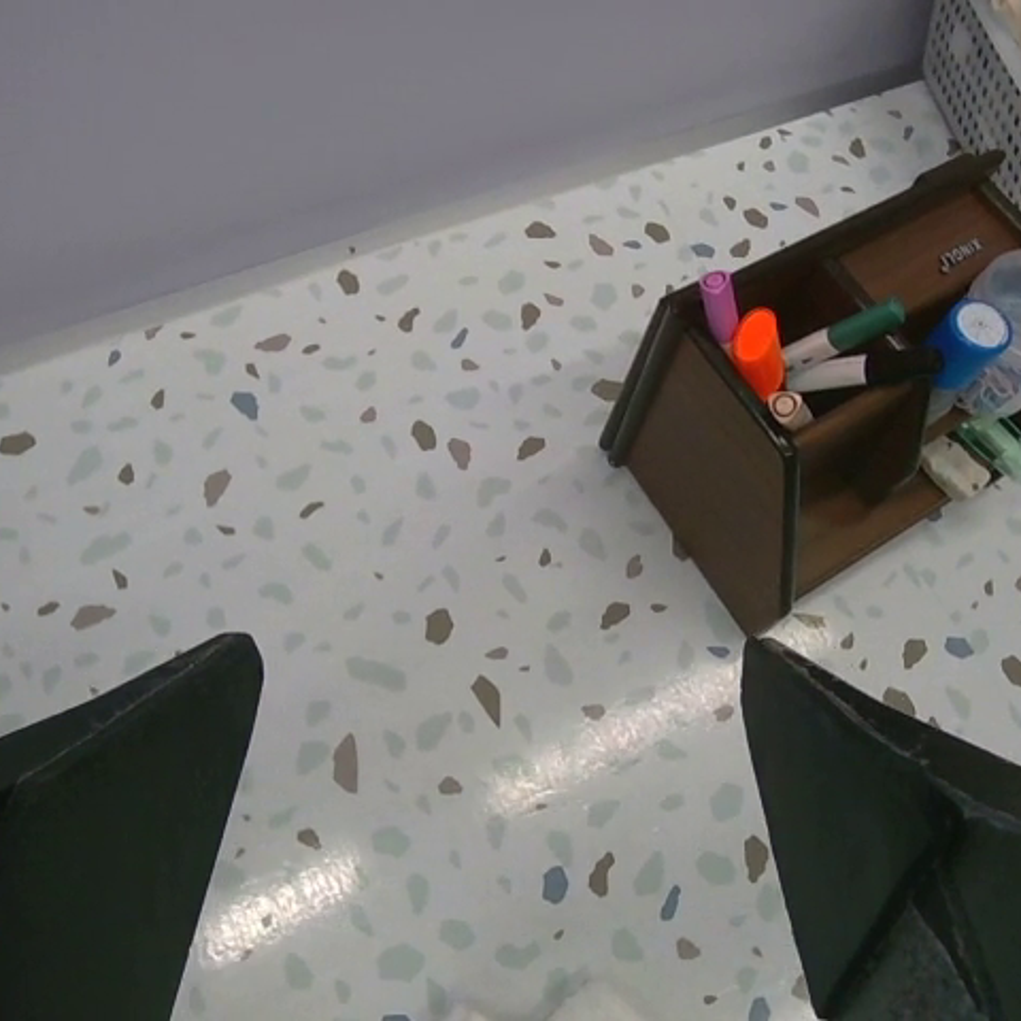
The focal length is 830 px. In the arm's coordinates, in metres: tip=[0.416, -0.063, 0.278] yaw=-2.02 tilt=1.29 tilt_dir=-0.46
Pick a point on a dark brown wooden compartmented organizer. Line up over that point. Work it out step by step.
Dark brown wooden compartmented organizer: at (773, 509)
Where the gripper would land: (496, 817)
Offset right in the image: about 0.114 m
Offset up in the image: about 0.113 m
Image right, in the arm's axes = (cos(yaw), sin(yaw)) = (cos(-2.02), sin(-2.02)) = (-0.434, -0.901)
Image up, in the arm's axes = (-sin(yaw), cos(yaw)) = (0.901, -0.434)
Move = offset right * image right + offset up * image up = 0.114 * (-0.434, -0.901) + 0.113 * (0.901, -0.434) = (0.052, -0.152) m
Goal = tip + move = (0.416, -0.063) + (0.052, -0.152) = (0.468, -0.215) m
Length of the move = sqrt(0.052^2 + (-0.152)^2) = 0.161 m
Lined up already (within 0.02 m)? 0.161 >= 0.02, so no
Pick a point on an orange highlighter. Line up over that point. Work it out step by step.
Orange highlighter: at (758, 360)
Where the gripper would land: (496, 817)
Offset right in the image: about 0.101 m
Offset up in the image: about 0.157 m
Image right, in the arm's axes = (cos(yaw), sin(yaw)) = (cos(-2.02), sin(-2.02)) = (-0.434, -0.901)
Image up, in the arm's axes = (-sin(yaw), cos(yaw)) = (0.901, -0.434)
Move = offset right * image right + offset up * image up = 0.101 * (-0.434, -0.901) + 0.157 * (0.901, -0.434) = (0.098, -0.159) m
Goal = tip + move = (0.416, -0.063) + (0.098, -0.159) = (0.514, -0.222) m
Length of the move = sqrt(0.098^2 + (-0.159)^2) = 0.187 m
Lined up already (within 0.02 m)? 0.187 >= 0.02, so no
